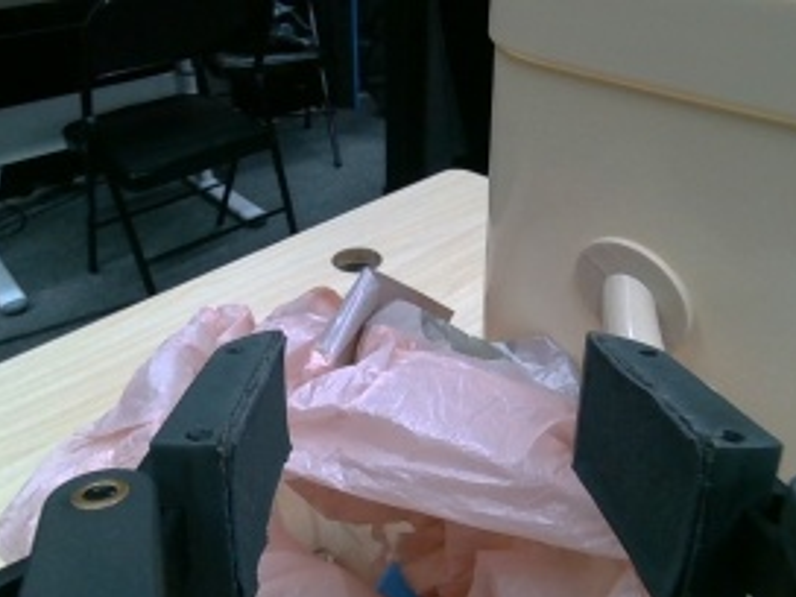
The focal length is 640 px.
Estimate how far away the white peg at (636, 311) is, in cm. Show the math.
Actual span ~ 1.3 cm
Edge pixels: (604, 311), (656, 311)
Apparent span = 656 - 604 = 52 px
Distance = focal length * actual span / apparent span = 640 * 1.3 / 52 = 16.0 cm
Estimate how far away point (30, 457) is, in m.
0.429
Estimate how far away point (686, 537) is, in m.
0.073
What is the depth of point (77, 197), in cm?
221.1
